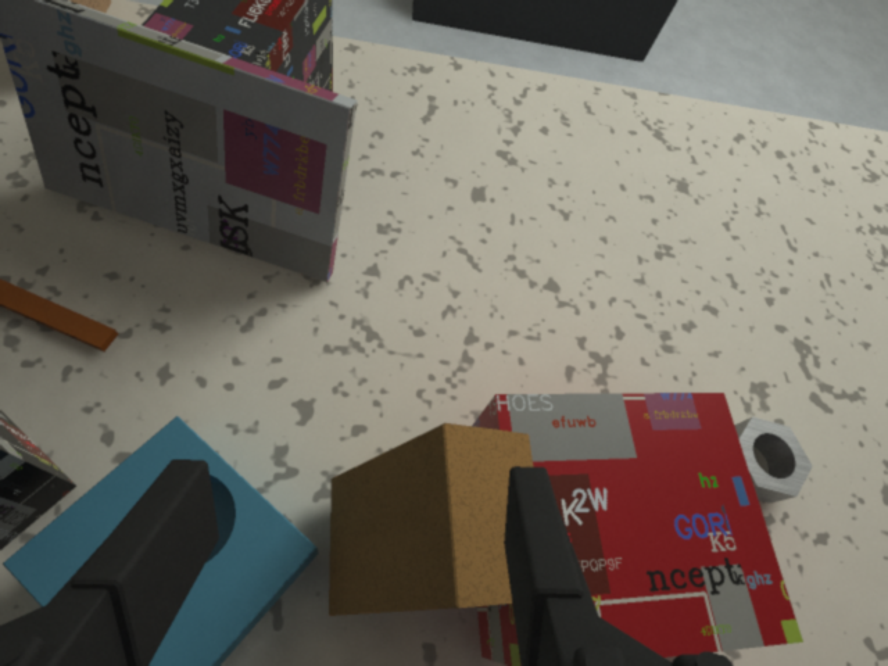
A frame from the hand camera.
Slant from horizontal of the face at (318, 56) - 90°
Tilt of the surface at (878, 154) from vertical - 90°
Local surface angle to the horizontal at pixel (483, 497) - 25°
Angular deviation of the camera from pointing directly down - 29°
